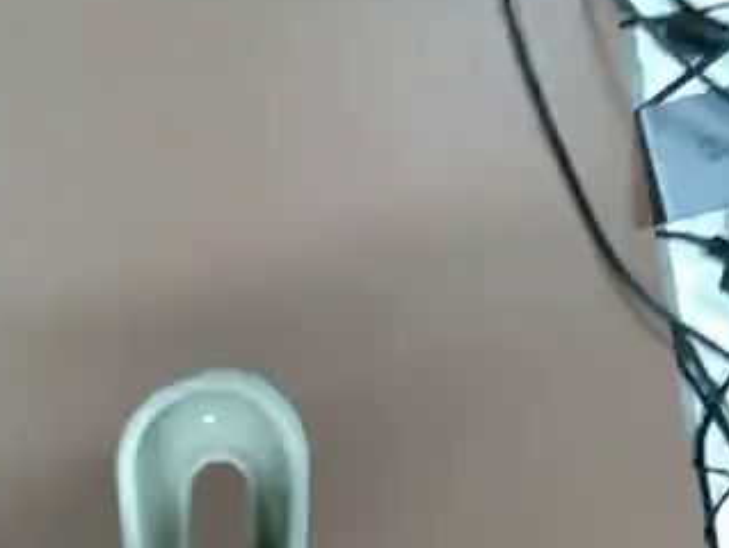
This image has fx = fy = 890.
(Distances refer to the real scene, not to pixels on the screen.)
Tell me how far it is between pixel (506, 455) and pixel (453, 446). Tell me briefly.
I get 34 mm.
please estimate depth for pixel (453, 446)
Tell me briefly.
It's about 464 mm away.
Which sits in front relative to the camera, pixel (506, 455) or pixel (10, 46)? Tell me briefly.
Pixel (10, 46) is closer to the camera.
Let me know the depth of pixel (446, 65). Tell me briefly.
The depth is 462 mm.
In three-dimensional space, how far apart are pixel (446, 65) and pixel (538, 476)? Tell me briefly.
About 222 mm, straight-line.
